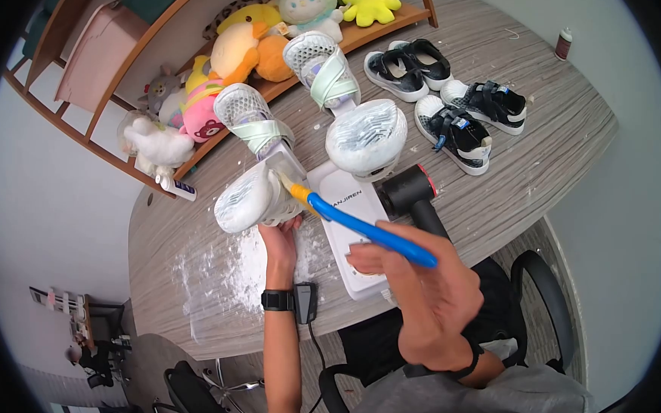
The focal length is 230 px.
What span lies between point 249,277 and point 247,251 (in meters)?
0.057

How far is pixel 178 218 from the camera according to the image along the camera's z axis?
0.642 metres

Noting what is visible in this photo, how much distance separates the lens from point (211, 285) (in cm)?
49.4

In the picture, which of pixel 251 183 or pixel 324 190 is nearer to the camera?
pixel 251 183

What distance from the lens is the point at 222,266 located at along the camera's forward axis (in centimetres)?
49.5

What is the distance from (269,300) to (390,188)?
26.2 centimetres

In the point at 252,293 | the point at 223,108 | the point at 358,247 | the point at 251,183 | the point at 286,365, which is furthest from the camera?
the point at 252,293

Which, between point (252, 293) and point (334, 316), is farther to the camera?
point (252, 293)

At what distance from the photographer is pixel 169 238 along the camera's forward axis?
2.073ft

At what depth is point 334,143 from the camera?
0.580 feet

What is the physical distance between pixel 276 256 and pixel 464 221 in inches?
12.04

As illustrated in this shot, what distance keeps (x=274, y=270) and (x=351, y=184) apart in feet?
0.605

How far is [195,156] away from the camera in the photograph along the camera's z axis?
58.8 centimetres

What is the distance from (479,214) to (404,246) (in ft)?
0.821

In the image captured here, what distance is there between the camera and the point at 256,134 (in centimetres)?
32.5

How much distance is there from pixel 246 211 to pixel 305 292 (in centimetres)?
21.7

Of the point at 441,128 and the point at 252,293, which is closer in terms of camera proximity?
the point at 441,128

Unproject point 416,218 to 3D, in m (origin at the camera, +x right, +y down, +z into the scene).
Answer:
(0.129, 0.019, 0.331)

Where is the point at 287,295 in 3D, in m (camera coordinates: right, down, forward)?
(-0.072, 0.148, 0.364)

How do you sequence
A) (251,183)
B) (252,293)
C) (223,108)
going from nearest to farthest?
1. (251,183)
2. (223,108)
3. (252,293)

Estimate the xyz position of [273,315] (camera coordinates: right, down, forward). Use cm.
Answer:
(-9.6, 18.2, 35.1)

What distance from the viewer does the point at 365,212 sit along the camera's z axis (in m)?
0.324

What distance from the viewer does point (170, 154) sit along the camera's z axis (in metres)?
0.510
